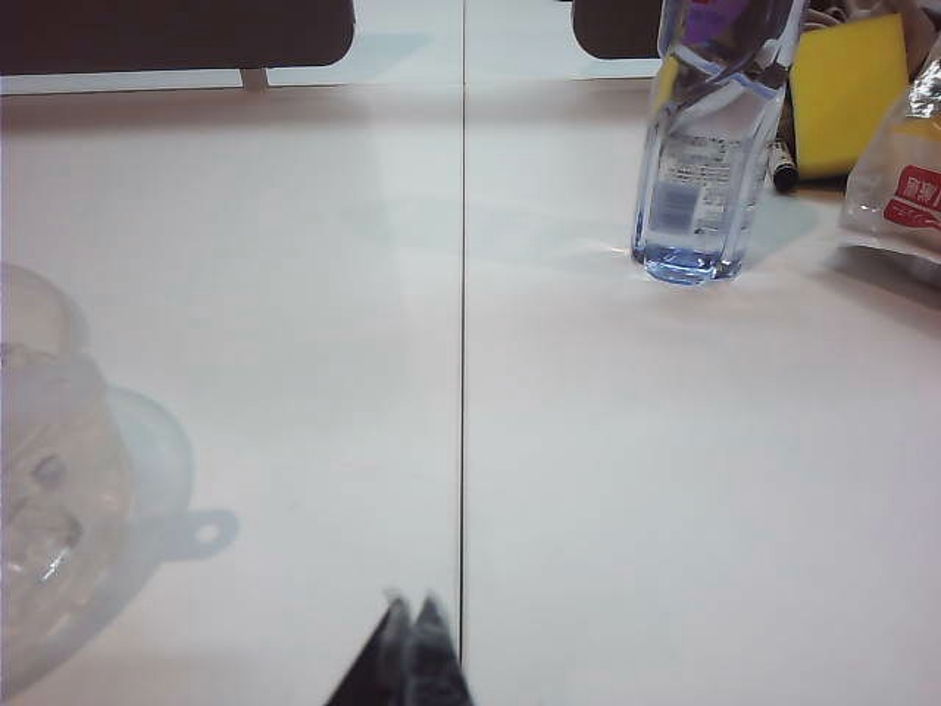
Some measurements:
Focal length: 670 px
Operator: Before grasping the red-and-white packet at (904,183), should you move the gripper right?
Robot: Yes
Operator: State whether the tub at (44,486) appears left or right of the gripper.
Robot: Left
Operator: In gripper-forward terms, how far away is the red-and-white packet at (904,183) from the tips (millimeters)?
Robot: 276 mm
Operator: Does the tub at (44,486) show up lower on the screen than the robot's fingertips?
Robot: No
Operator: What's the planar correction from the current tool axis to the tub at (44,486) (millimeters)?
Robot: 129 mm to the left / 65 mm down
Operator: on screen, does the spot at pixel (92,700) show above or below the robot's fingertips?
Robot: Below
